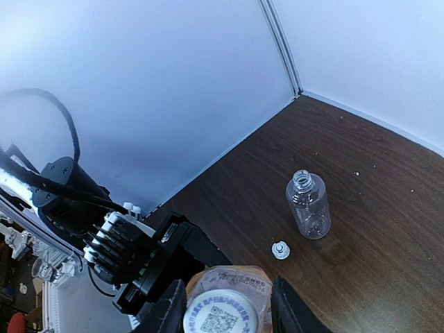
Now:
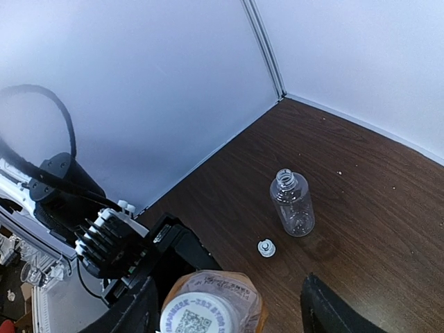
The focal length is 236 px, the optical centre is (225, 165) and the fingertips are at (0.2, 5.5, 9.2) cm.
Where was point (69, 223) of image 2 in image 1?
[74, 228]
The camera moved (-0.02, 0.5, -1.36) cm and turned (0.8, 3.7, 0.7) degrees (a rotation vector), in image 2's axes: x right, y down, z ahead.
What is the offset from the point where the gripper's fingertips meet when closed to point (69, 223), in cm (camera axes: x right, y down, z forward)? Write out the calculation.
In image 1: (74, 228)
Lens distortion: too large to triangulate
Depth by eye ≈ 17.6 cm
Right of the camera ≈ -14.1 cm
Down from the camera ≈ 5.2 cm
Offset = (right, down, depth) − fingertips = (-14.1, 5.2, 17.6) − (0.2, 5.5, 9.2) = (-14.3, -0.3, 8.4) cm
Between the fingers? no
